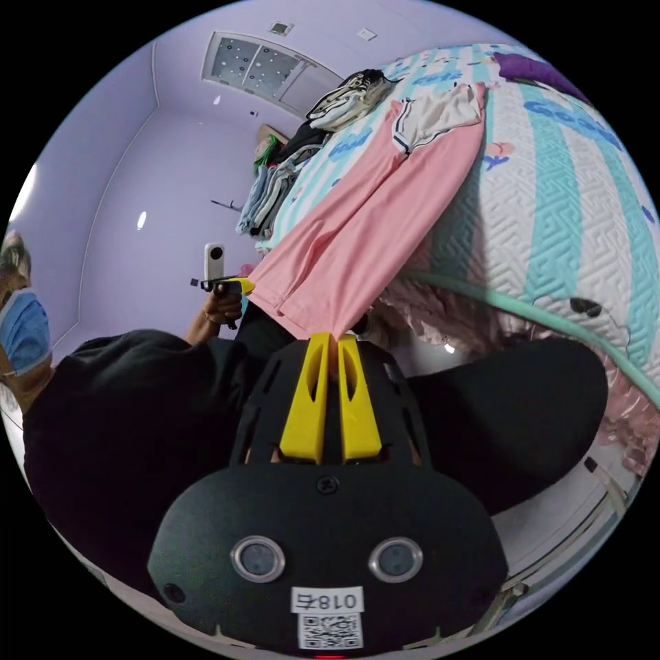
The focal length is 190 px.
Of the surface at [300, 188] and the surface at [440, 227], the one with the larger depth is the surface at [300, 188].
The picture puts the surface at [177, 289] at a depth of 184 cm.
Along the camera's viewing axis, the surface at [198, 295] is 201 cm out.
